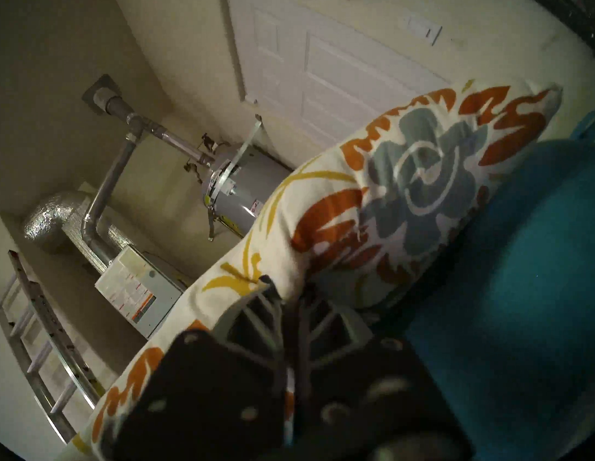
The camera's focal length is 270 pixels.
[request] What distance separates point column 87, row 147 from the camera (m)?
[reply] 2.12
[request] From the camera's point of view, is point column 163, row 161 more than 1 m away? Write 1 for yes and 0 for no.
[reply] 1
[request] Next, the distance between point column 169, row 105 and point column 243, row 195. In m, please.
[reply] 1.59
